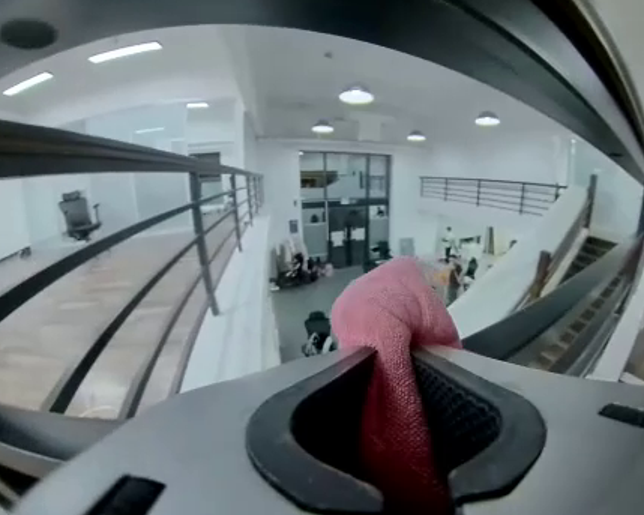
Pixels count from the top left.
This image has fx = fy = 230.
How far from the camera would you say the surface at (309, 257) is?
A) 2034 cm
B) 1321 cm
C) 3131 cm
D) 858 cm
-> D) 858 cm
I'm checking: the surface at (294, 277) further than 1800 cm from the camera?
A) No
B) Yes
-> A) No
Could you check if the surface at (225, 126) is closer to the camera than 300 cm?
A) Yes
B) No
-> B) No
